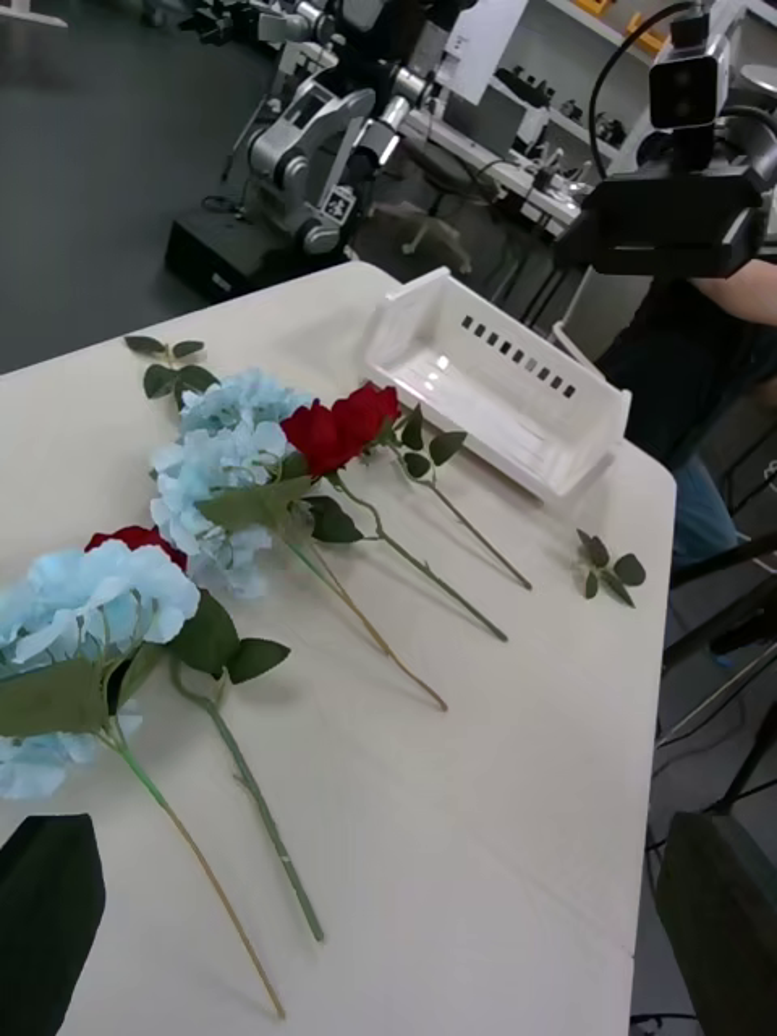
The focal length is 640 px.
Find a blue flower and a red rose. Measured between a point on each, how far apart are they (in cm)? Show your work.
Blue flower: at (251, 397), depth: about 59.8 cm
Red rose: at (324, 441), depth: about 57.5 cm
Offset across the image: about 8.4 cm
Depth offset = 59.8 - 57.5 = 2.3 cm
Distance = sqrt(offset across the image^2 + depth offset^2) = sqrt(8.4^2 + 2.3^2) = 8.7 cm
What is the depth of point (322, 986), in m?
0.374
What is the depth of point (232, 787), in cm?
43.1
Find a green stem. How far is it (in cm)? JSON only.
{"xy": [246, 779], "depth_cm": 43.7}
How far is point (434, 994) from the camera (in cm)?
39.8
